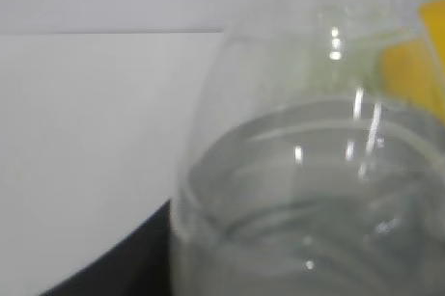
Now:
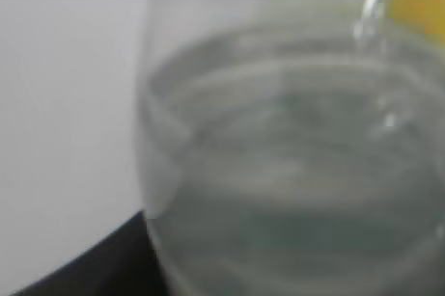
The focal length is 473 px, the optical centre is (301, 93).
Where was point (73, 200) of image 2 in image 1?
hidden
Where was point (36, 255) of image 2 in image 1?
out of view
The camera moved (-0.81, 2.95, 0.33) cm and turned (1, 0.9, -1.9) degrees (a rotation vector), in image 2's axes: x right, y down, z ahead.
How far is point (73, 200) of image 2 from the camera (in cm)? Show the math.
Match in image 1: hidden, so can't triangulate
Depth: about 19.8 cm
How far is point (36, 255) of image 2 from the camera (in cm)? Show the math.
Match in image 1: out of view, so can't triangulate
Depth: about 17.8 cm
